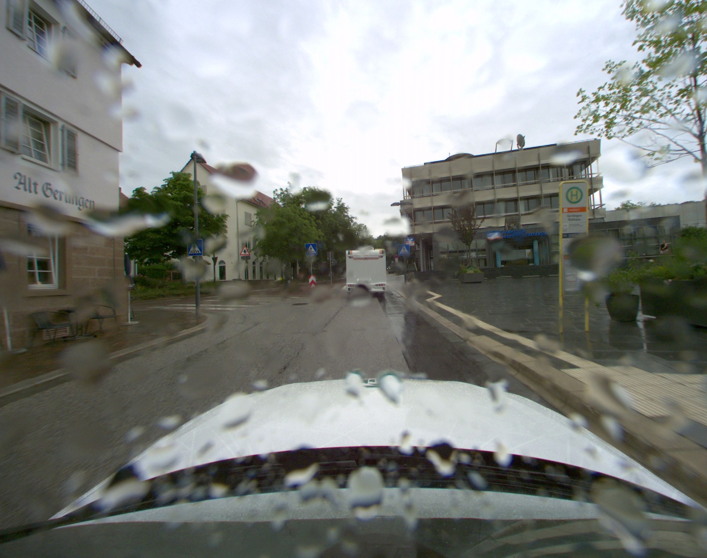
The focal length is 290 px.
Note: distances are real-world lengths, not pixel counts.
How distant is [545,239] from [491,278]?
1047 cm

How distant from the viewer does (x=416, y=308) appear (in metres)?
11.3

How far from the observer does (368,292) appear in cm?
1600

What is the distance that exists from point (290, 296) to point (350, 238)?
25.8 meters

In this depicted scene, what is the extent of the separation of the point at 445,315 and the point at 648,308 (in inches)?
186

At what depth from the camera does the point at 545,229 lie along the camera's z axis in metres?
28.8

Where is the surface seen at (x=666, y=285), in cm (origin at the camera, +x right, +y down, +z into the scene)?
(656, 14, 581)

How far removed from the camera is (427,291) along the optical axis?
56.1 feet

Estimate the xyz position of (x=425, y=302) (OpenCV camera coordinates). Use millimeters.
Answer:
(3086, 975, 12529)

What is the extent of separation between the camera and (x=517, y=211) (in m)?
33.7

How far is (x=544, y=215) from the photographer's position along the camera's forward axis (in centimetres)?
3216

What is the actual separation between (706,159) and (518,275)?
19.3 m

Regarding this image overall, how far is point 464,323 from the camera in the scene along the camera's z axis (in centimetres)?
757

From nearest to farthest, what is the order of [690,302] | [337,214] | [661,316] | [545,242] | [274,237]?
[690,302] → [661,316] → [274,237] → [545,242] → [337,214]

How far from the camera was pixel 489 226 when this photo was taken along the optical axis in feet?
112

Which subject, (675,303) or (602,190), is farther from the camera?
(602,190)

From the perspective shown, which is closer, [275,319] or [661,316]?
[661,316]

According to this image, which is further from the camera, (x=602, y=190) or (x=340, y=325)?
(x=602, y=190)

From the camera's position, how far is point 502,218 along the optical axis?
111 ft

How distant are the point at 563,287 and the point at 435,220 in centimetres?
3199

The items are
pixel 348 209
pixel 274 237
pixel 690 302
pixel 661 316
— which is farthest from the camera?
pixel 348 209

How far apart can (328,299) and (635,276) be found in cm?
1221

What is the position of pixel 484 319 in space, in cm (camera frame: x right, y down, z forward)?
(349, 107, 771)
